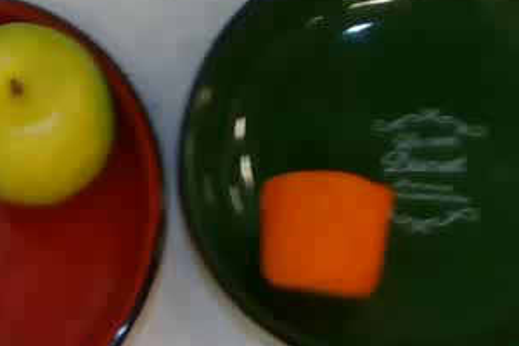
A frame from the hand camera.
Q: the orange block broader than 2 centimetres
A: Yes
Q: Please report the distance between the lens and the green plate seen at (443,64). I need it in centimeters.
A: 52 centimetres
Q: How far into the scene is the orange block, counting from the camera (centimeters)?
A: 45 centimetres
